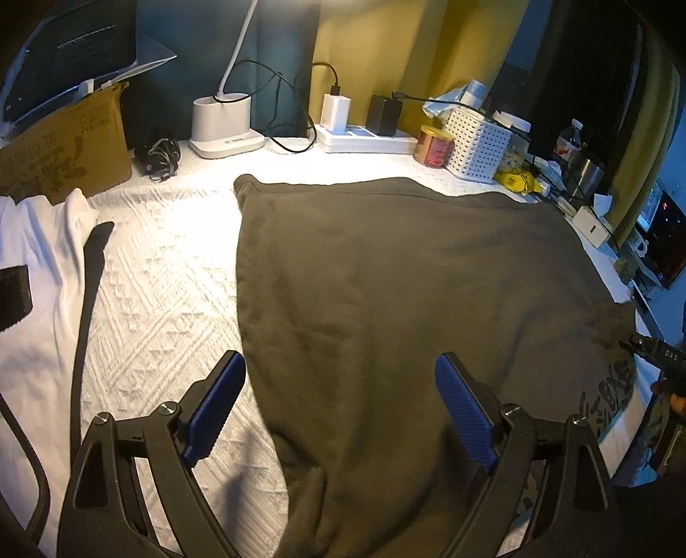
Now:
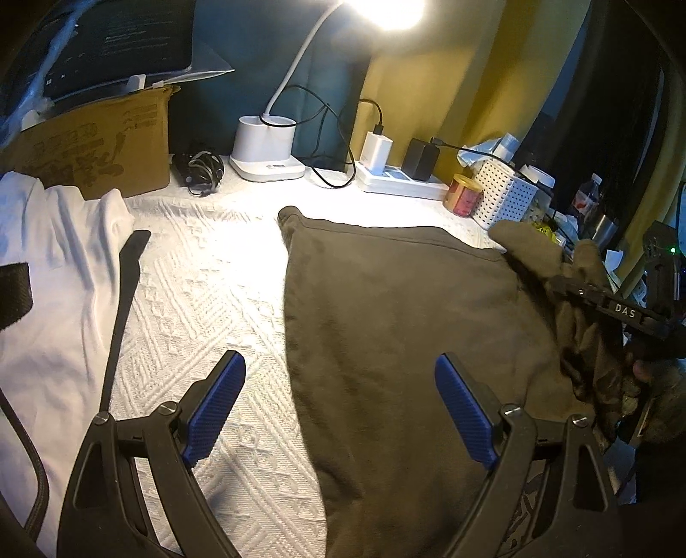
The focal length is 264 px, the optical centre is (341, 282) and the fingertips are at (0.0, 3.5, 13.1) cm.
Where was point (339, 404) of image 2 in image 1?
[291, 362]
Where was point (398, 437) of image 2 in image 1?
[357, 394]
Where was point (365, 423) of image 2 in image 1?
[319, 379]
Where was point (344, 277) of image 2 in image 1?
[300, 233]
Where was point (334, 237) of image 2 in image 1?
[291, 197]
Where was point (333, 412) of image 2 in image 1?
[285, 371]
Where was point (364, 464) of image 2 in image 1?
[320, 426]
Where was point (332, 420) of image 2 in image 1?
[284, 379]
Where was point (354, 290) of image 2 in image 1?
[308, 244]
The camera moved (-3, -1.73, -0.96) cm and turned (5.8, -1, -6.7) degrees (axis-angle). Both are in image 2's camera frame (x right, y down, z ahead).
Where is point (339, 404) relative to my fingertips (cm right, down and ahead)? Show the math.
In image 1: (291, 362)
Lens distortion: small
Corrected for the turn = (291, 362) rotated by (-5.8, 1, 6.7) degrees = (283, 385)
Disparity in x = 283 − 339 = -56 px
Pixels from centre = 283 − 341 = -58 px
Depth = (focal length × move right − pixels from centre × move ahead) / disparity = (264 × (-3) − (-58) × (-0.96)) / (-56) = (-792 − 55.68) / (-56) = -847.68 / (-56) = 15.1 cm
Right of the camera ≈ -0.1 cm
Down from the camera ≈ 7.6 cm
Offset = (right, down, depth) − fingertips = (-0.1, 7.6, 15.1) − (0.0, 3.5, 13.1) = (-0.1, 4.1, 2.0) cm
Between the fingers? no
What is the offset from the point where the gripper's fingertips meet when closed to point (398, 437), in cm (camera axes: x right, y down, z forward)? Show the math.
In image 1: (357, 394)
Lens distortion: too large to triangulate
Estimated depth ≈ 13.2 cm
Right of the camera ≈ 3.3 cm
Down from the camera ≈ 9.0 cm
Offset = (right, down, depth) − fingertips = (3.3, 9.0, 13.2) − (0.0, 3.5, 13.1) = (3.3, 5.5, 0.1) cm
Between the fingers? no
